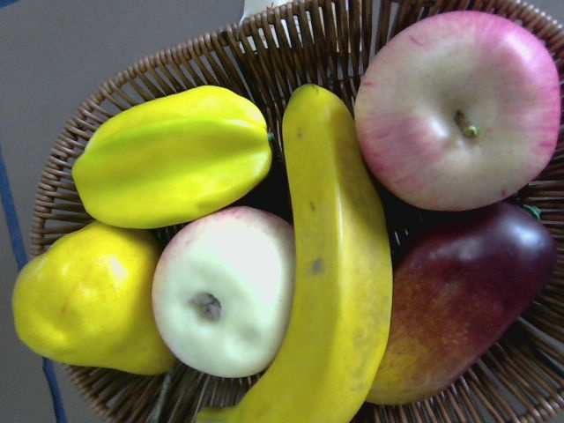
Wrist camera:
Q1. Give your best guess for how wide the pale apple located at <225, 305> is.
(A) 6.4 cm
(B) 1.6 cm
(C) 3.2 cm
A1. A

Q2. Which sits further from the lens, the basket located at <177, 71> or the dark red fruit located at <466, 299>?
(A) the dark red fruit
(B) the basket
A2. B

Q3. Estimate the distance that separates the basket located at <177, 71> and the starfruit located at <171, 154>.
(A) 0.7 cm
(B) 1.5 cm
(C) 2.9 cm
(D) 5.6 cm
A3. D

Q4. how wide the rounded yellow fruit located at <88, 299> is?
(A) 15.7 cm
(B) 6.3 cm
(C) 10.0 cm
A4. B

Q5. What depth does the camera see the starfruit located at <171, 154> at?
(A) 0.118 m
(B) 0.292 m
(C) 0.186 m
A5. C

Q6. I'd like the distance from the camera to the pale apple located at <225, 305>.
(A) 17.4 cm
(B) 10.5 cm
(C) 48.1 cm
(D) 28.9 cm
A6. A

